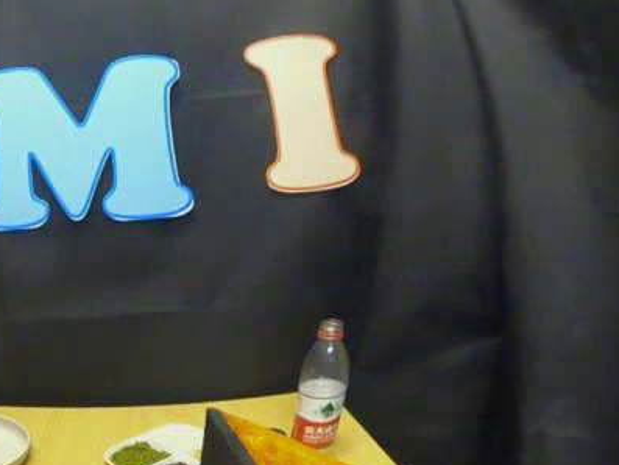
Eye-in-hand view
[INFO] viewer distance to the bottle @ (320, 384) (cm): 61.4
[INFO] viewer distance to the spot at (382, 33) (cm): 94.6
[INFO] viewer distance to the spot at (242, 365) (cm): 85.4
